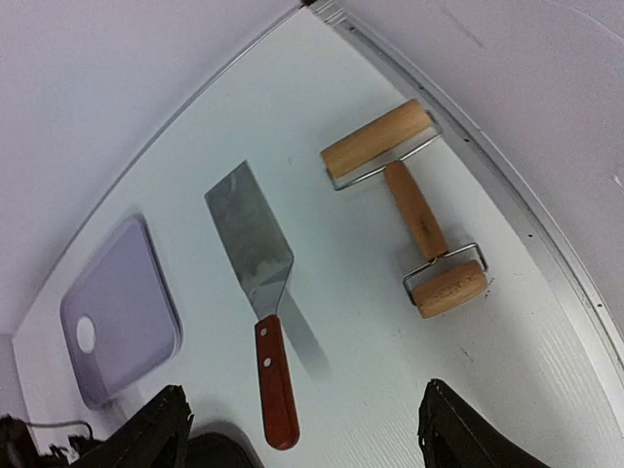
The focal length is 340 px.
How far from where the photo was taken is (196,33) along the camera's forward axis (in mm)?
379

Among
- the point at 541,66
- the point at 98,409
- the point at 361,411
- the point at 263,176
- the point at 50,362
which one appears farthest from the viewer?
the point at 50,362

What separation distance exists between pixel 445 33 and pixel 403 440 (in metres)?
0.350

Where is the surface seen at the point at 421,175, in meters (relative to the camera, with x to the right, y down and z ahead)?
(0.107, -0.054, 0.293)

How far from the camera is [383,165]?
30.7 centimetres

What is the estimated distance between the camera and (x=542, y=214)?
249 mm

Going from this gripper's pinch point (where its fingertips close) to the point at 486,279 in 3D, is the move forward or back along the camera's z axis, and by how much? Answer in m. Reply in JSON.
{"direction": "forward", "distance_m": 0.140}

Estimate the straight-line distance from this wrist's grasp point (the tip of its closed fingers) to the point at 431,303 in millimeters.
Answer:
179

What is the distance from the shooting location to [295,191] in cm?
34.8

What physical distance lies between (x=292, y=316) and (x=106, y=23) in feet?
1.323

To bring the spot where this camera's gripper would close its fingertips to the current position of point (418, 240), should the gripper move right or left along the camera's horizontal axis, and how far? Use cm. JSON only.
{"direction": "right", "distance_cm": 9.4}

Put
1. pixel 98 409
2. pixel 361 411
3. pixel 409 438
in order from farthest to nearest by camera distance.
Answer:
1. pixel 98 409
2. pixel 361 411
3. pixel 409 438

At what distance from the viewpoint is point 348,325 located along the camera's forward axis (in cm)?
30.0

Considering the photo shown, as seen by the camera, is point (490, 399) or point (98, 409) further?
point (98, 409)

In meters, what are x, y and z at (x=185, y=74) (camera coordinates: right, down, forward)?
(-0.172, -0.231, 0.425)

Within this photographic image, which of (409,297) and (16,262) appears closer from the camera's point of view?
(409,297)

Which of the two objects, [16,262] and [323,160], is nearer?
[323,160]

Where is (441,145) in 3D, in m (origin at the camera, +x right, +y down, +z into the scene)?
(0.127, -0.083, 0.287)

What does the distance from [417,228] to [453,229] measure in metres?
0.038

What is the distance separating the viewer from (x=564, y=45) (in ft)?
0.361

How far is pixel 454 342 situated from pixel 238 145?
1.053 ft

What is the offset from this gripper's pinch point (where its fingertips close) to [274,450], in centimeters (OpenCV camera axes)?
(-3.2, 18.0, 21.4)

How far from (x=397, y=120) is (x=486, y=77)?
91mm

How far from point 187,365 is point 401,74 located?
42.1 cm

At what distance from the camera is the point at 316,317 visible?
31.5 centimetres

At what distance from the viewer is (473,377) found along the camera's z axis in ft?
0.795

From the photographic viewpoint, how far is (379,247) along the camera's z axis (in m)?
0.300
